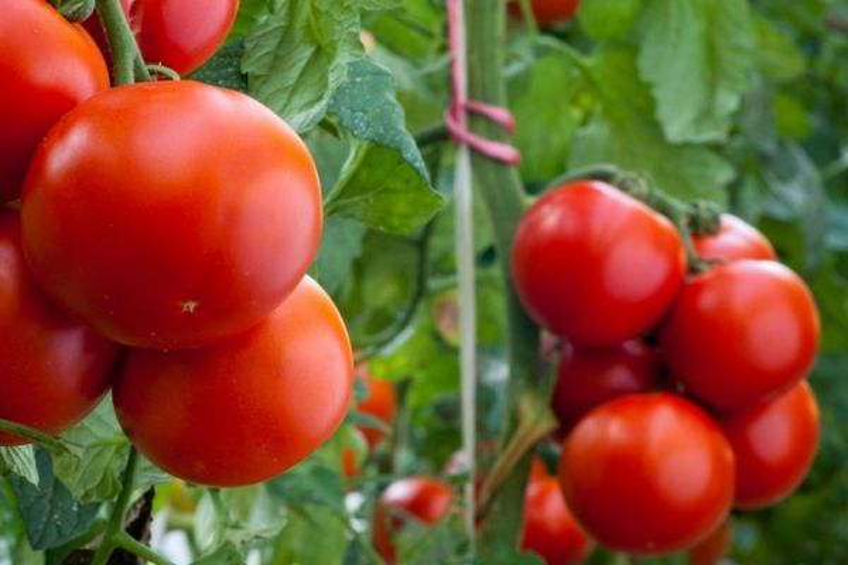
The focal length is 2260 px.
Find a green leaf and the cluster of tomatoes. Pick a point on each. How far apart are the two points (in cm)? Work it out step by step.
Green leaf: at (379, 157), depth ≈ 64.9 cm
Cluster of tomatoes: at (666, 367), depth ≈ 100.4 cm
Gap in the image plane ≈ 14.1 cm
Depth gap = 100.4 - 64.9 = 35.5 cm
Distance = sqrt(gap in the image plane^2 + depth gap^2) = sqrt(14.1^2 + 35.5^2) = 38.2 cm
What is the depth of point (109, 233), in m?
0.54
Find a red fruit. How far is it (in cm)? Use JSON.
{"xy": [648, 473], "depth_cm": 94.2}
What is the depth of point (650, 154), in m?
1.15
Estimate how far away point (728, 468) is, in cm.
96.1
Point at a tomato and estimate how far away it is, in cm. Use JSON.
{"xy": [171, 213], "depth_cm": 54.5}
